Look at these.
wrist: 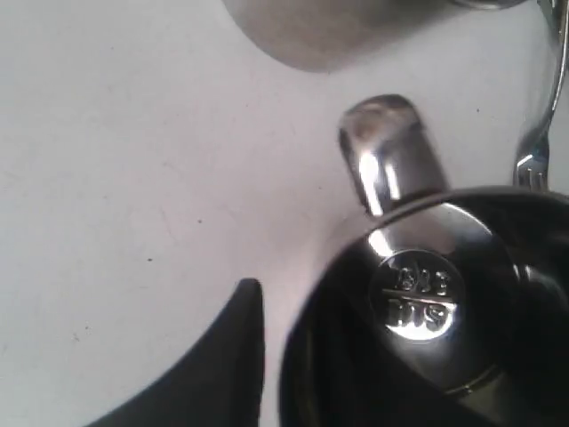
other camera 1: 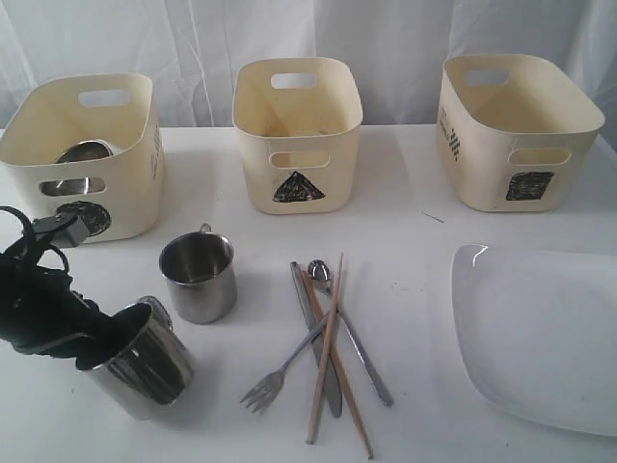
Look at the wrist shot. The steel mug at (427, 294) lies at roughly 15.1 cm from the camera.
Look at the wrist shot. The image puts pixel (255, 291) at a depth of 10.6 cm.
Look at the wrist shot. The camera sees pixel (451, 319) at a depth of 15.1 cm.
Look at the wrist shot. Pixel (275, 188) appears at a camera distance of 16.6 cm.
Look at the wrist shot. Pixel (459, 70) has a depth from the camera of 20.7 cm.
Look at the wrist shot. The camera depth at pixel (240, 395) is 6.8 cm.
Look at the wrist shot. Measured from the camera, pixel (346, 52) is 18.4 cm away.
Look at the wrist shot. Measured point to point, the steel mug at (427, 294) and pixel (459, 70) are 11.3 cm apart.
